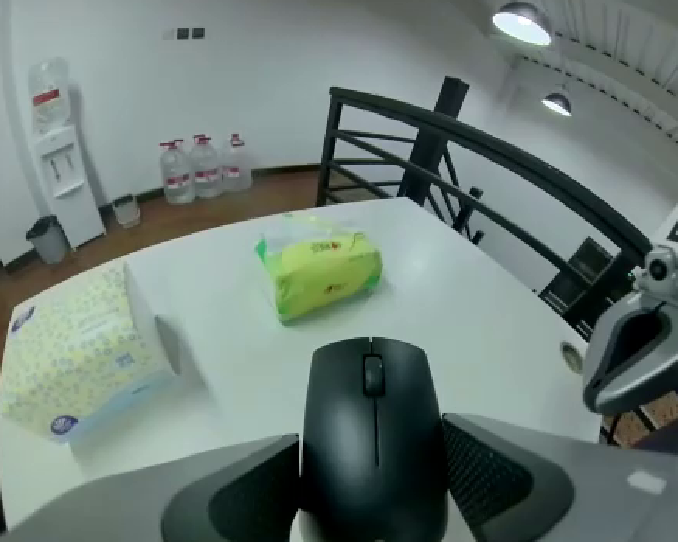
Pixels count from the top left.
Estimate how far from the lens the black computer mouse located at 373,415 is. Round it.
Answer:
It's roughly 0.08 metres from the lens.
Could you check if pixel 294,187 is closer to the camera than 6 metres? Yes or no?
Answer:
yes
